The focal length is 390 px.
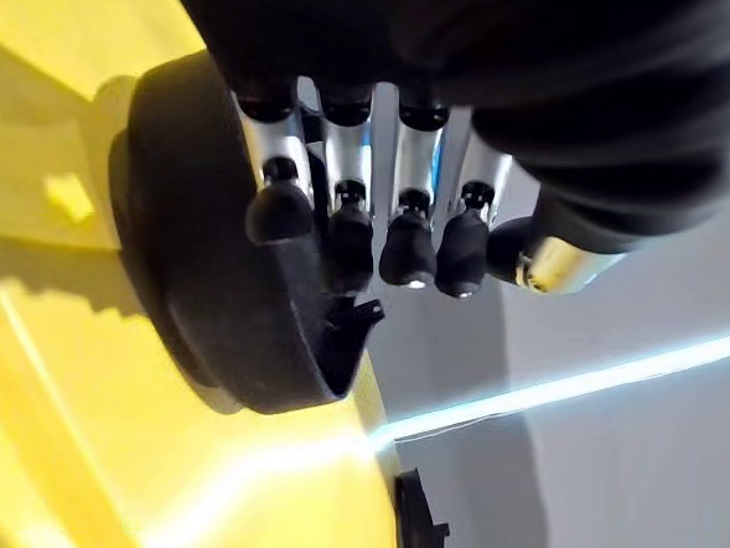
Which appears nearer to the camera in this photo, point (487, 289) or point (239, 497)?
point (239, 497)

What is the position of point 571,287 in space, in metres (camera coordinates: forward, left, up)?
(0.105, -0.057, -0.004)

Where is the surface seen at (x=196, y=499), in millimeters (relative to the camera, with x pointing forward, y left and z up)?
(128, 56, -75)

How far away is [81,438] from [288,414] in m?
0.138

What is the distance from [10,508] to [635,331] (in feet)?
3.499

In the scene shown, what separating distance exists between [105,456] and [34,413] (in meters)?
0.022

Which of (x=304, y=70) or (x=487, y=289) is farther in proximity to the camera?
(x=487, y=289)

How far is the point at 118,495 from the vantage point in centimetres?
10.0

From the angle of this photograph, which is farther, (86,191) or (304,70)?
(86,191)

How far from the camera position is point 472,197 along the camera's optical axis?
123mm

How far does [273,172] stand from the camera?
110 millimetres

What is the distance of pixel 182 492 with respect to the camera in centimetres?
12.3

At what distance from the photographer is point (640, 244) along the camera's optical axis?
0.076m

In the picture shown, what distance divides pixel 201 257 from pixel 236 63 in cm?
7.7

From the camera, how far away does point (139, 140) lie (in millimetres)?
144

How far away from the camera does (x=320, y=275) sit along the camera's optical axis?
4.73 inches

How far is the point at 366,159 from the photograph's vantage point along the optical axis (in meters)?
0.121

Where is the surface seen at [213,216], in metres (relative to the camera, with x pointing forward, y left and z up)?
(0.137, 0.052, 0.020)

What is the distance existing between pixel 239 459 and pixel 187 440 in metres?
0.037

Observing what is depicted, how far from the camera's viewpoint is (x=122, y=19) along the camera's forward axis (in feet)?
0.554

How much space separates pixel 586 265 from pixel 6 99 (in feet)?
0.491

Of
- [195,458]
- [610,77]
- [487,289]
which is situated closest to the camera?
[610,77]

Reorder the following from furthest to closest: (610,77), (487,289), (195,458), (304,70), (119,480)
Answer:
1. (487,289)
2. (195,458)
3. (119,480)
4. (304,70)
5. (610,77)
